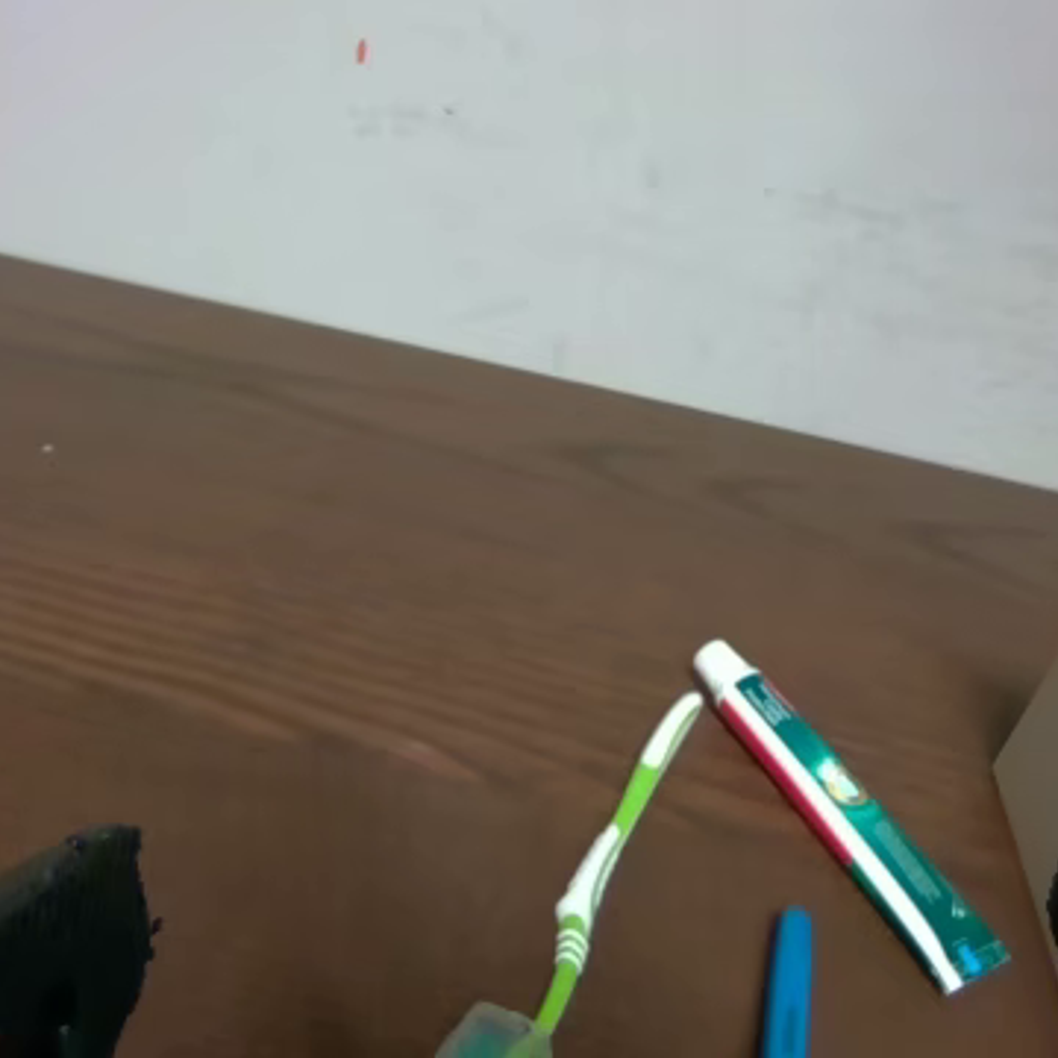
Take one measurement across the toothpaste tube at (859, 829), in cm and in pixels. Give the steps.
Physical size ~ 14.5 cm
Endpoints: (707, 644), (979, 976)
Apparent size = sqrt((979 - 707)**2 + (976 - 644)**2) = 429 px
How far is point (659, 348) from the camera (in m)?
0.607
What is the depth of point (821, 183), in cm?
54.7
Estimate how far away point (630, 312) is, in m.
0.598
